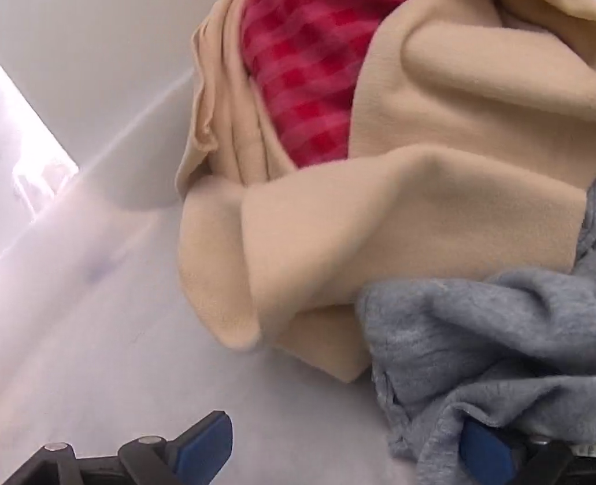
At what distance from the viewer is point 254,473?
0.171m

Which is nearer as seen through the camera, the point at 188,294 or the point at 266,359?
the point at 188,294

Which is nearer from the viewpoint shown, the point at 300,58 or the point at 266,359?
the point at 300,58

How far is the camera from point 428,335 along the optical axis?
0.119 metres

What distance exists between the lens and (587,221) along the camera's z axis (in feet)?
0.411

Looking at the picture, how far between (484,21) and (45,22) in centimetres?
28.0

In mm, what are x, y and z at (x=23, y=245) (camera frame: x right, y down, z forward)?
(-190, -7, 257)

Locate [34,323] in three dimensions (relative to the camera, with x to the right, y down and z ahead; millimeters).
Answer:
(-197, 51, 275)

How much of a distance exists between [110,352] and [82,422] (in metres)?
0.050

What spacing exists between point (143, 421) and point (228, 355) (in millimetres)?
62

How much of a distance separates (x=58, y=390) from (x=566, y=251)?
30.3 centimetres

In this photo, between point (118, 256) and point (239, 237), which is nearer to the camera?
point (239, 237)

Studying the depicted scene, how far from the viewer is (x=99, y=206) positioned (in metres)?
0.297

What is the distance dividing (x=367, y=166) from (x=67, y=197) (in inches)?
9.24

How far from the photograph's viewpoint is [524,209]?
11.9 centimetres

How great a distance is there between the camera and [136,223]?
32.5 centimetres

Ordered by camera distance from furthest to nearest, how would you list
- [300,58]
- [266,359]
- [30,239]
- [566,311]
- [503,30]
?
[30,239]
[266,359]
[300,58]
[503,30]
[566,311]

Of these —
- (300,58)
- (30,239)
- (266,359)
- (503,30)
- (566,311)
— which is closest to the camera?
(566,311)

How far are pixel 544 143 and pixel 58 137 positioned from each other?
12.09 inches

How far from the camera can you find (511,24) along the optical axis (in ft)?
0.435

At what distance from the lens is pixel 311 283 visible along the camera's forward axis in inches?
4.94

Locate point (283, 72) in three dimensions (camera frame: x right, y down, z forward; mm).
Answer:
(-7, -67, 160)

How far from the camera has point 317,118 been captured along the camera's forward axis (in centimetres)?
15.5
